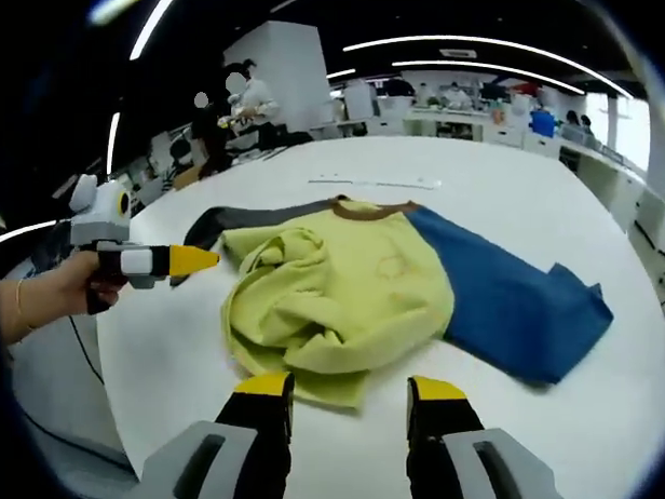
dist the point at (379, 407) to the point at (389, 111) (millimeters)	2475
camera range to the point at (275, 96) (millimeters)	2189
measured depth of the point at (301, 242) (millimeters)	219
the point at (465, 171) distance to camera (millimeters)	437
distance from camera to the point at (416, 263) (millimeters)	215
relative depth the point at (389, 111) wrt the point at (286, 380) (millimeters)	1904
